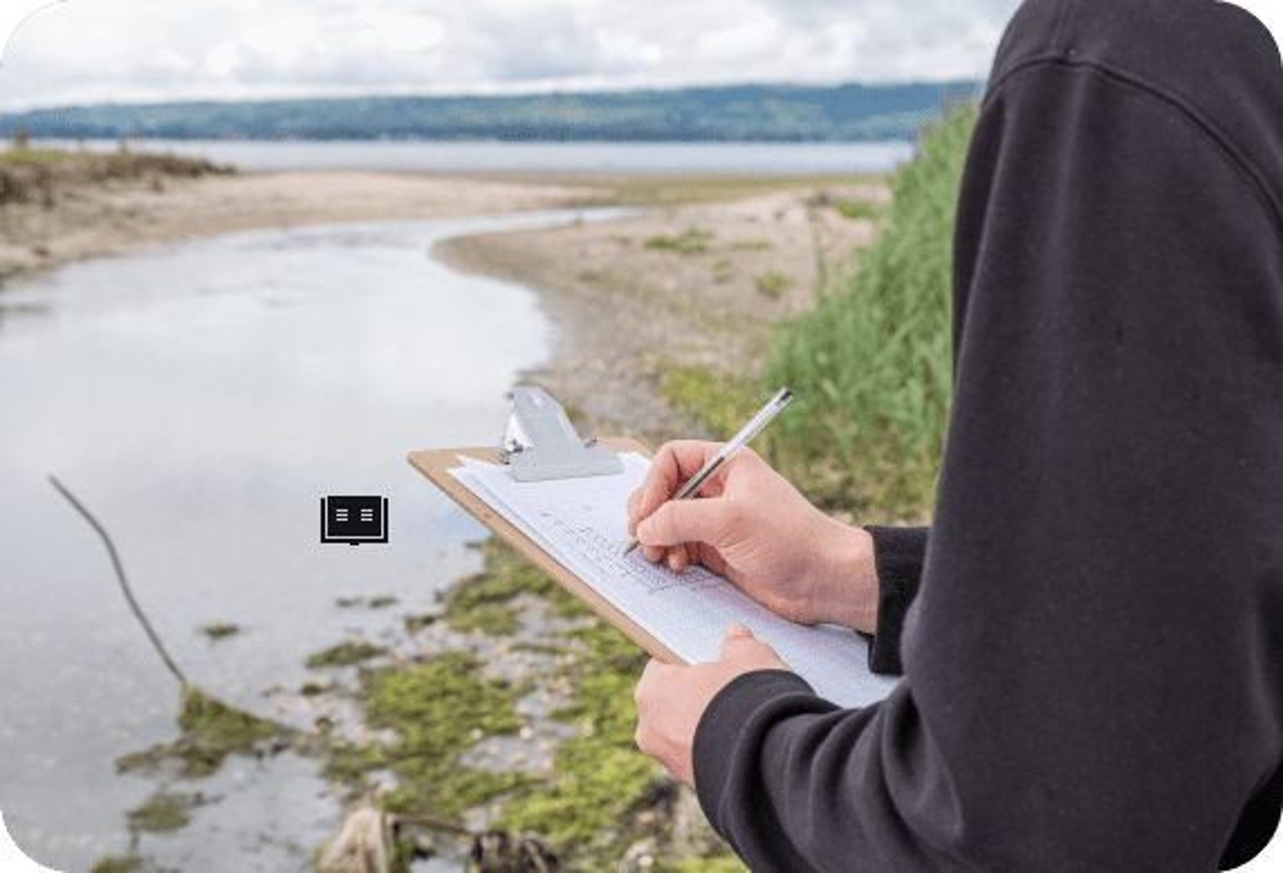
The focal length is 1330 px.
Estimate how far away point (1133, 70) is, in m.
0.473
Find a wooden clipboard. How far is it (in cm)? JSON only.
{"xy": [525, 544], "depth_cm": 77.3}
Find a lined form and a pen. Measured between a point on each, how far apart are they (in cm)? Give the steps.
Lined form: at (665, 591), depth ≈ 74.7 cm
Pen: at (730, 449), depth ≈ 75.0 cm
Offset in the image plane ≈ 8.7 cm
Depth offset = 75.0 − 74.7 = 0.3 cm
Distance = √(offset in the image plane² + depth offset²) = √(8.7² + 0.3²) = 8.7 cm
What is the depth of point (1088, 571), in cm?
48.0
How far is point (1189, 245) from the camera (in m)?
0.471
